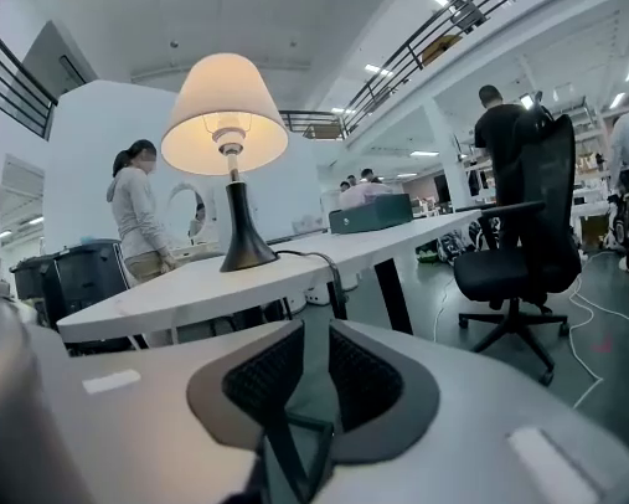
- nearest to cam (the white marble-veined counter located at column 210, row 296|the spot at column 209, row 155): white marble-veined counter located at column 210, row 296
- sensor-to-spot at column 210, row 179 distance (inches): 77.6
- the spot at column 324, row 140 depth (from camera) (inches): 162.8
- camera-nearest of the spot at column 212, row 132 and the spot at column 407, row 204: spot at column 212, row 132
- the spot at column 223, row 66 vs the spot at column 455, row 191 closest: spot at column 223, row 66
- dist the white marble-veined counter located at column 210, row 296 to the spot at column 210, row 179 (inches): 92.4
- distance between the spot at column 209, row 155 and the spot at column 407, row 204 (inches): 19.5
